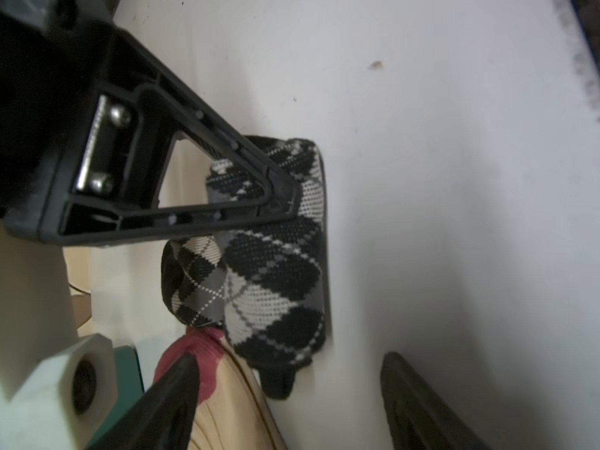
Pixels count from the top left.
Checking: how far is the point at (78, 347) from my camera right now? 9.1 cm
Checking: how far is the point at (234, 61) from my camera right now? 16.3 cm
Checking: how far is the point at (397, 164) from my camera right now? 9.6 cm
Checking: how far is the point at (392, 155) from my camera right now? 9.7 cm
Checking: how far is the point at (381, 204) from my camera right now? 10.0 cm
